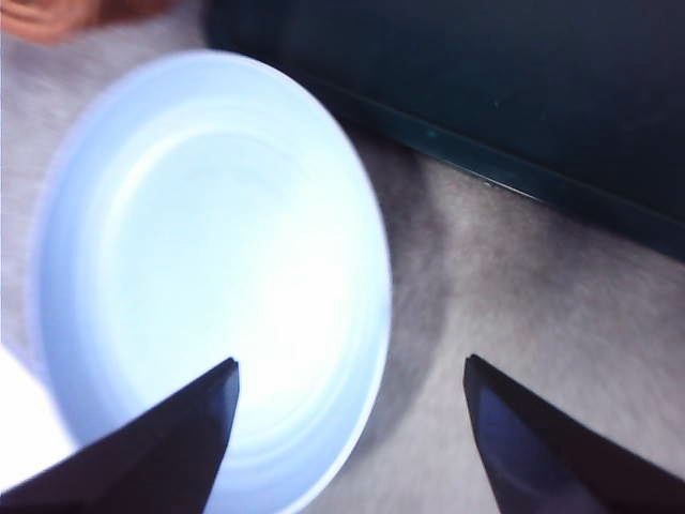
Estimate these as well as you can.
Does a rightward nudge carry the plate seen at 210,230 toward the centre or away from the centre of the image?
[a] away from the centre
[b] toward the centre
[b] toward the centre
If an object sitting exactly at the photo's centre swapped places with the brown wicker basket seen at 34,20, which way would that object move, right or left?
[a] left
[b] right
[a] left
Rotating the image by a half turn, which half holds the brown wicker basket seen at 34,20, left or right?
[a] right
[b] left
[a] right
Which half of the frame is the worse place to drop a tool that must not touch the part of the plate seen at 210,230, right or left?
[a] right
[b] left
[b] left
